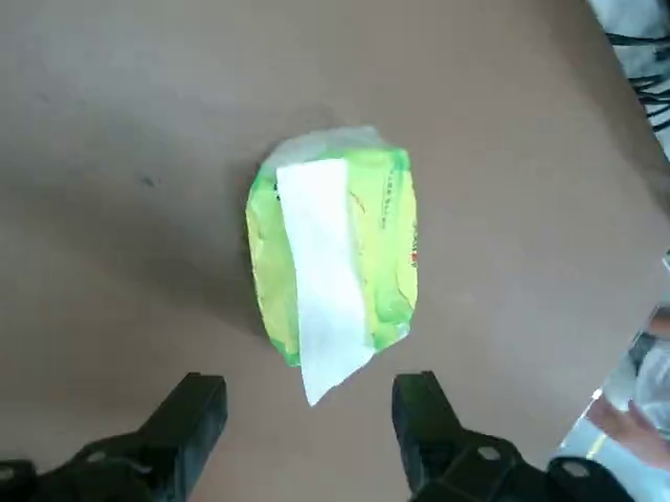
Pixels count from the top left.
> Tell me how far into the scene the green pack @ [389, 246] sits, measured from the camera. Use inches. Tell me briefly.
It's 10.5 inches away.
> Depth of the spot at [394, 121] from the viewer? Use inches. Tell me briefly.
Around 11.3 inches.
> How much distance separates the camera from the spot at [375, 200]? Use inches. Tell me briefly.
Its depth is about 9.6 inches.
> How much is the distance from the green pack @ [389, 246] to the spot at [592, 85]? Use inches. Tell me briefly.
Estimated: 10.0 inches.
